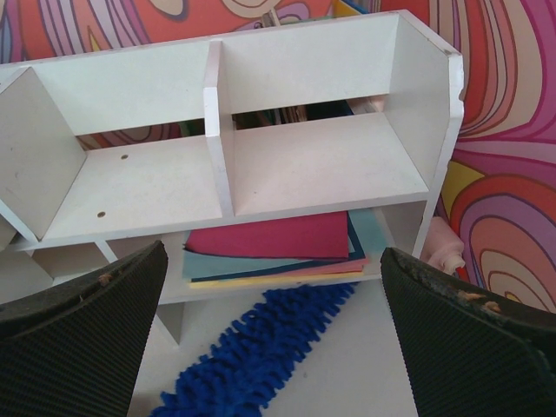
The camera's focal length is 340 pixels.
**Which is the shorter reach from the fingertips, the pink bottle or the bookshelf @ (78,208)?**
the bookshelf

